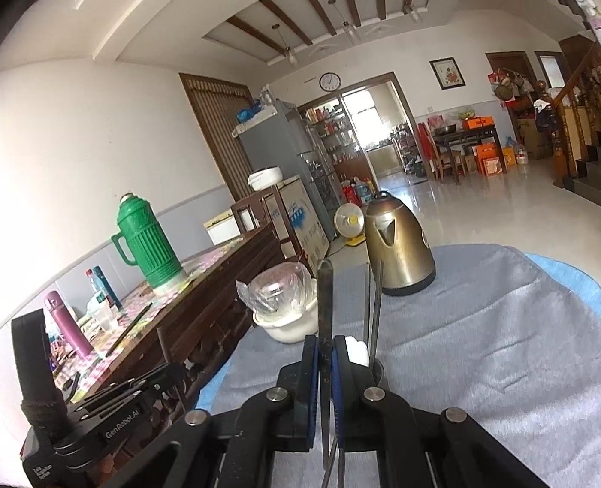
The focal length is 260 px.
Between the spot at (203,133) and the spot at (193,67), how far is it (feet)? Reply in plain English.
Answer: The straight-line distance between the spot at (193,67) and the spot at (203,133) is 3.2 ft.
Between the spot at (103,252) and the spot at (231,338), how far is it (feet)? Reply in plain English.
Answer: The straight-line distance between the spot at (231,338) and the spot at (103,252) is 3.8 ft.
Between the spot at (318,184) and the spot at (209,256), how far is it (feet)? Reply in plain English.
Answer: The straight-line distance between the spot at (209,256) and the spot at (318,184) is 7.7 ft.
